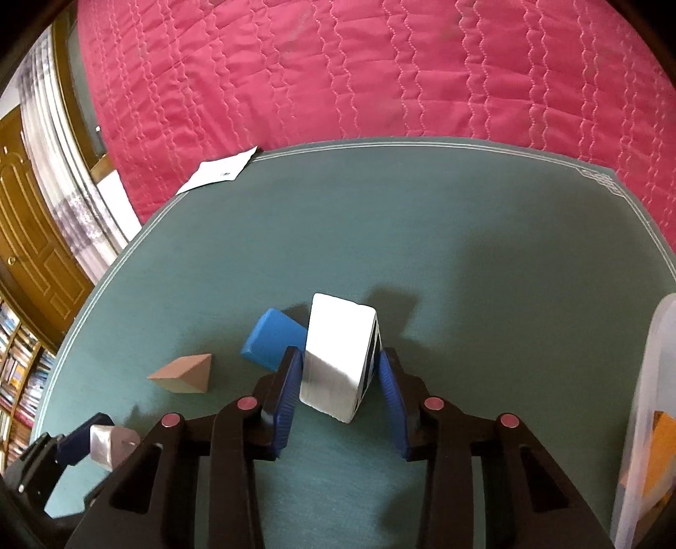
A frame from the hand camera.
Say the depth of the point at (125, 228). 135.8 centimetres.
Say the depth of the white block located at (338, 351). 10.7 centimetres.
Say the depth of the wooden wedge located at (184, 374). 12.2 centimetres.
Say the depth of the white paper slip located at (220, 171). 38.2 centimetres.
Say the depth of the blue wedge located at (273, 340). 13.3 centimetres.
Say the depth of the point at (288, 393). 8.9 centimetres.
